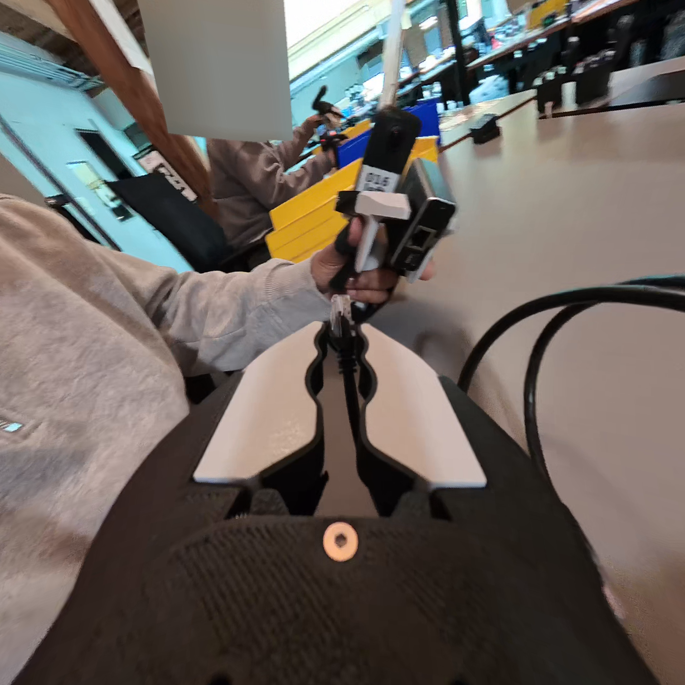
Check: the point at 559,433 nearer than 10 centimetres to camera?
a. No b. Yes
a
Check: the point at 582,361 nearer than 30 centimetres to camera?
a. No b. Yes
b
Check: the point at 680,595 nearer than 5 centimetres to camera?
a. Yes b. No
b
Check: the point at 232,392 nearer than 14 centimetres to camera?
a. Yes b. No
a
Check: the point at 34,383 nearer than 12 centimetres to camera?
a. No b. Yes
a
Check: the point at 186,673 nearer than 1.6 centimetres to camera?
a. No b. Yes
a
